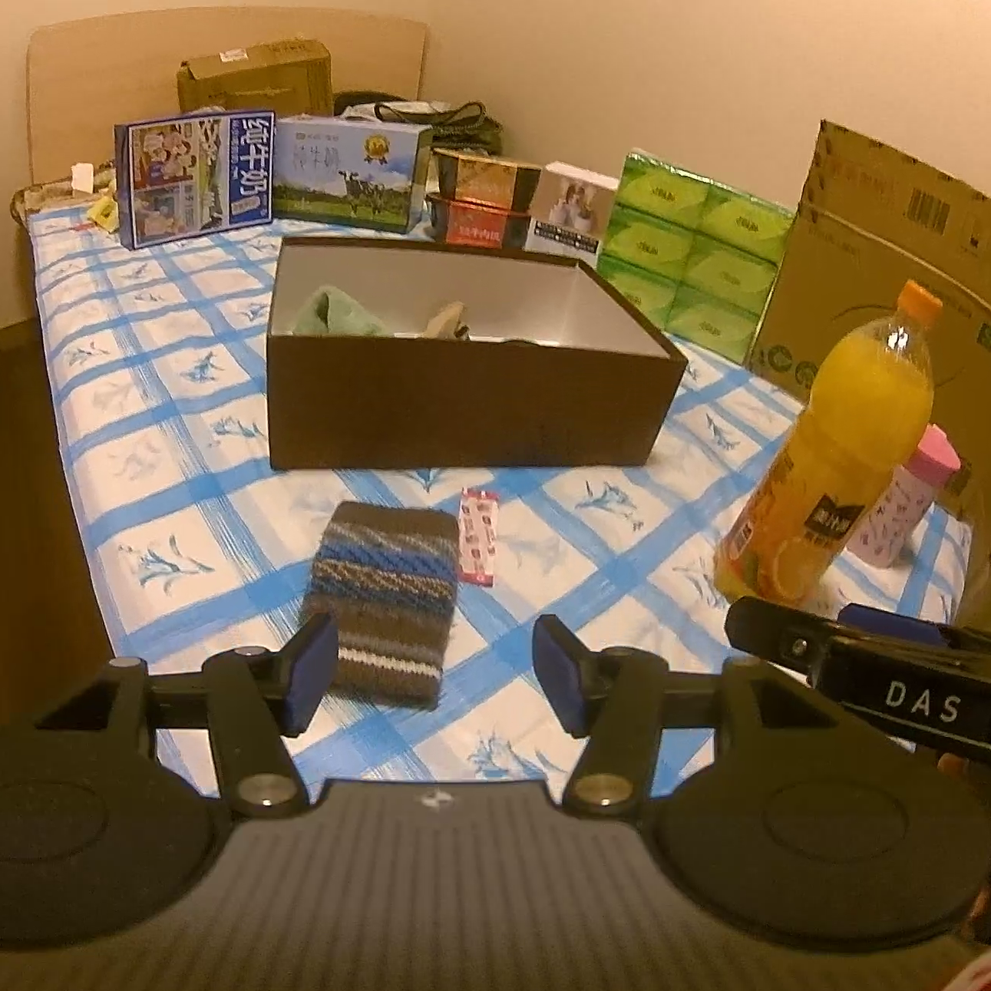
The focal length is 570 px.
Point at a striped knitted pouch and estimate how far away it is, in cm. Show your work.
Pixel: (379, 599)
Edge pixels: (307, 589), (453, 615)
Size in pixels = √((453 − 307)² + (615 − 589)²) = 148 px
Actual size ≈ 9.2 cm
Distance = focal length × actual size ÷ size in pixels = 570 × 9.2 ÷ 148 = 35.4 cm
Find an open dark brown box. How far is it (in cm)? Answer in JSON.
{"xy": [452, 407], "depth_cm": 43.1}
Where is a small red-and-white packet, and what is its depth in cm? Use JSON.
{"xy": [479, 538], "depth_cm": 41.2}
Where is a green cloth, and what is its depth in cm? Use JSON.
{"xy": [337, 312], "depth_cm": 52.6}
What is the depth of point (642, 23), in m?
1.042
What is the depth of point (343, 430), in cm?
42.7
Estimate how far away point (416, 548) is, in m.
0.371
